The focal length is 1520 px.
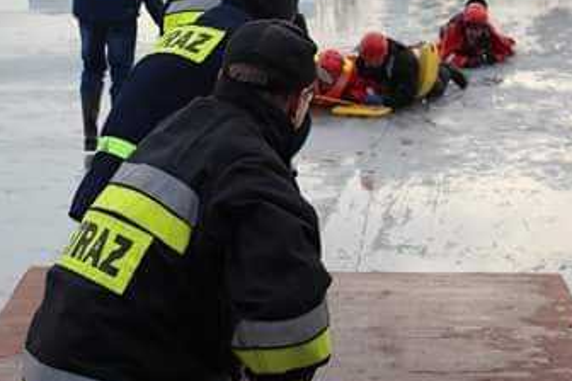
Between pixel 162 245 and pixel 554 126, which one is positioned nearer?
pixel 162 245

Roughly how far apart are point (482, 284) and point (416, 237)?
4.06 ft

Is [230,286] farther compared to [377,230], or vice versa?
[377,230]

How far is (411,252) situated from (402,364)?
1.88 metres

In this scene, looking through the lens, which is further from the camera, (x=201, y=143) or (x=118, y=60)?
(x=118, y=60)

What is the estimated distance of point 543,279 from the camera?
244 inches

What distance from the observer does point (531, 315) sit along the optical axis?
19.0 feet

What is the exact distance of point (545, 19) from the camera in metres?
14.0

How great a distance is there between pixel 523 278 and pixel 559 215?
62.5 inches

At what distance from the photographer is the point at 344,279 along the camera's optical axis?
6.21 meters

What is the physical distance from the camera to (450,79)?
10889 millimetres

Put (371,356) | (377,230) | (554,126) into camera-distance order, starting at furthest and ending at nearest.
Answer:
(554,126) > (377,230) > (371,356)

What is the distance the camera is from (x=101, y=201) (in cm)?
316

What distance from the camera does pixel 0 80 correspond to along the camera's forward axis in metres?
11.3

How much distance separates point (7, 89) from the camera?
35.9ft

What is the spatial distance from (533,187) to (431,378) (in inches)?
128

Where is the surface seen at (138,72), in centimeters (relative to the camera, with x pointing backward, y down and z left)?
(-482, -38, 47)

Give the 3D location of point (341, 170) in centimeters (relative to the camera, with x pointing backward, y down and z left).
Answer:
(-866, -11, -31)

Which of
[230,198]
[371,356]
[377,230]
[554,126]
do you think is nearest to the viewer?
[230,198]

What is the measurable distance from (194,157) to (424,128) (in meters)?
6.74

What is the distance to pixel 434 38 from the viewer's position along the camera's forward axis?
12.8 meters

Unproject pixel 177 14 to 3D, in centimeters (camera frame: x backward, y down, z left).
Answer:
(-548, -64, 39)

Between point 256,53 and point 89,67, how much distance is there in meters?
5.80
